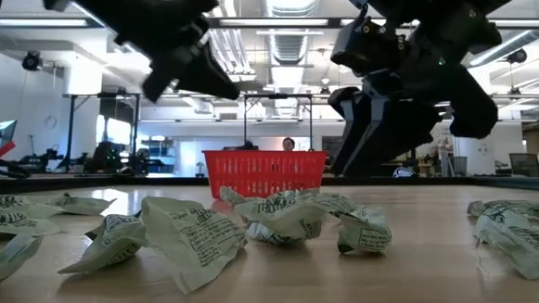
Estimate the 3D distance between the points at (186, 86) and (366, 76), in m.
0.208
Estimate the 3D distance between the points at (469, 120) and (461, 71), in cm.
3.5
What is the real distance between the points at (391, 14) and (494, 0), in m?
0.134
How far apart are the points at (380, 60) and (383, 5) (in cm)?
7.1
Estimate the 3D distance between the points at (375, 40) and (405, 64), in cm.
4.1
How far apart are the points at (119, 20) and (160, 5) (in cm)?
4.5
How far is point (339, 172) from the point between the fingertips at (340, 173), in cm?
1.1
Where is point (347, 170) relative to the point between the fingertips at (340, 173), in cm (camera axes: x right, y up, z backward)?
0.4, 0.4, 1.5
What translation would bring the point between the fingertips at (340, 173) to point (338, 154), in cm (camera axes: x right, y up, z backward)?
0.1, 1.8, -1.3
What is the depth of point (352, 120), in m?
0.305
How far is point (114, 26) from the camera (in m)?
0.318
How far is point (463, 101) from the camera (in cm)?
20.5
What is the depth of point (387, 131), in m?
0.269
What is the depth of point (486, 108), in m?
0.210
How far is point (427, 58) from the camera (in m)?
0.276
